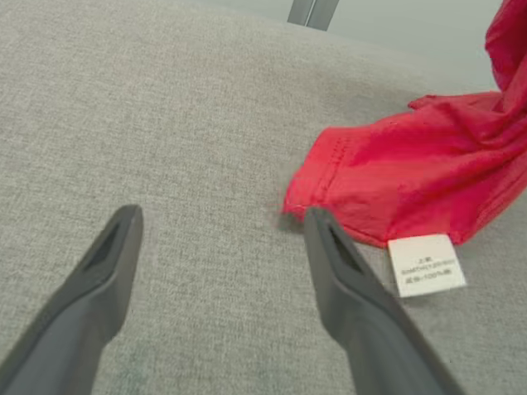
A gripper closing on the small white label needs an opening of about 3 centimetres.
Measured from the camera, the farther of the small white label and the garment is the garment.
